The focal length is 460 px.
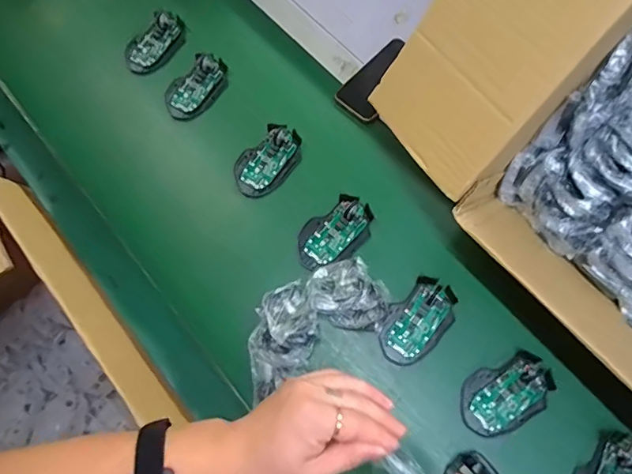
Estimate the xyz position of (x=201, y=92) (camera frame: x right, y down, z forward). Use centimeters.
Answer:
(-17.5, -22.2, 72.0)

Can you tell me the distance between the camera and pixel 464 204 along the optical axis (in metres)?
0.481

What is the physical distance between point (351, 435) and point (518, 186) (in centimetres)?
34.5

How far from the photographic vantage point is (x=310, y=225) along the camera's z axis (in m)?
0.636

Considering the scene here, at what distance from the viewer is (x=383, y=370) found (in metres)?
0.565

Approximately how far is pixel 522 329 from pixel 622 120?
361 mm

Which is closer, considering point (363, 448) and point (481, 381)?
point (363, 448)

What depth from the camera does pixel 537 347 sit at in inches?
26.66

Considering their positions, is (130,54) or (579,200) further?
(130,54)

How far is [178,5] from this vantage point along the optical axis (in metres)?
0.856

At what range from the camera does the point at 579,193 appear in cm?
48.0

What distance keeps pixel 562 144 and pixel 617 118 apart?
0.196ft

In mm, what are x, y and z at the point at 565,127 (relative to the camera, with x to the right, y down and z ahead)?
(268, -117, 478)

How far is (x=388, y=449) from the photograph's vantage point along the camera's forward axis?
36.2 centimetres

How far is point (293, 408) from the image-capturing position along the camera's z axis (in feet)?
1.148

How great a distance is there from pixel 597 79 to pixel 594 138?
59 millimetres

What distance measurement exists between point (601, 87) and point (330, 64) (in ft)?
1.328

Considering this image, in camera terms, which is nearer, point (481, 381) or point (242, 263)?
point (481, 381)

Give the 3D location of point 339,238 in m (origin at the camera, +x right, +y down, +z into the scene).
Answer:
(0.032, 0.002, 0.618)

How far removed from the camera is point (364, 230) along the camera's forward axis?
0.620m

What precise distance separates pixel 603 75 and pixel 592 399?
1.433ft

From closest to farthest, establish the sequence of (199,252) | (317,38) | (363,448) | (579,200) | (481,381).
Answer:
(363,448)
(579,200)
(481,381)
(199,252)
(317,38)

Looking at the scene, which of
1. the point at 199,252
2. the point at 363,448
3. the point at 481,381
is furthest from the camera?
the point at 199,252
